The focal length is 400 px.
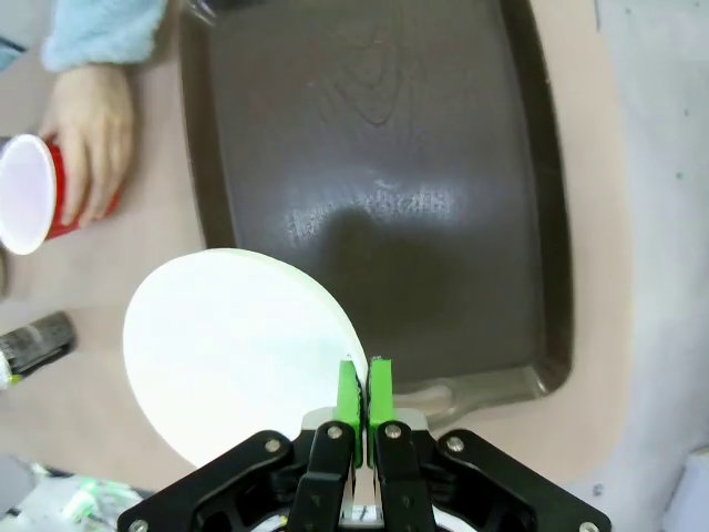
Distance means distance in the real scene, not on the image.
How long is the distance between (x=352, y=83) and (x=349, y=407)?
10.08 inches

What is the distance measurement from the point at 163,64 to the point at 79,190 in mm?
143

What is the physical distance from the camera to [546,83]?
25.2 centimetres

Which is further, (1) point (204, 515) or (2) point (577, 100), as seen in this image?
(2) point (577, 100)

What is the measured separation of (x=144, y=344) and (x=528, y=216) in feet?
0.909

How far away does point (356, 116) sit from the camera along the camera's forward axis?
0.296 m

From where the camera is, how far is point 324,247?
0.321 meters

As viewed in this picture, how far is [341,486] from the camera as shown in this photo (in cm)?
8.4

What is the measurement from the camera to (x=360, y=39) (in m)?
0.282

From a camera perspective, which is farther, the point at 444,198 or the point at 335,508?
the point at 444,198

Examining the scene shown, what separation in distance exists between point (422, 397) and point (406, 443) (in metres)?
0.249

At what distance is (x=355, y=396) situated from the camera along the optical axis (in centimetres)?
12.3

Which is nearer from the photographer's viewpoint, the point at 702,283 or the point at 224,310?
the point at 224,310

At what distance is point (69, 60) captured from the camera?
23.8 centimetres

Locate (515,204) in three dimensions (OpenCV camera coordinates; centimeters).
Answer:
(12.5, -5.4, 29.4)

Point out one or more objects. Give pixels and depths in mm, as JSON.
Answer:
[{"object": "white bowl", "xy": [223, 345], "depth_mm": 163}]

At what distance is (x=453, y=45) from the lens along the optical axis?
273 mm

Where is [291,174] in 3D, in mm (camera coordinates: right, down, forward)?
(-51, -80, 312)
